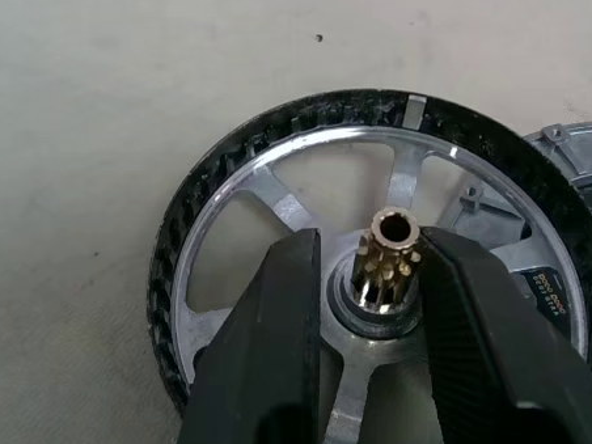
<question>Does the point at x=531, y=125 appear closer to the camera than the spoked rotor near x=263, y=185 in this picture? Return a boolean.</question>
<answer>False</answer>
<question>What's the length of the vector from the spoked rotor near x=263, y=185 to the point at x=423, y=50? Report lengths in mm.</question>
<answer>The 3D distance between the spoked rotor near x=263, y=185 and the point at x=423, y=50 comes to 88 millimeters.</answer>
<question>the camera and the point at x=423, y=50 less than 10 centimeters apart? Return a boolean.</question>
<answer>False</answer>
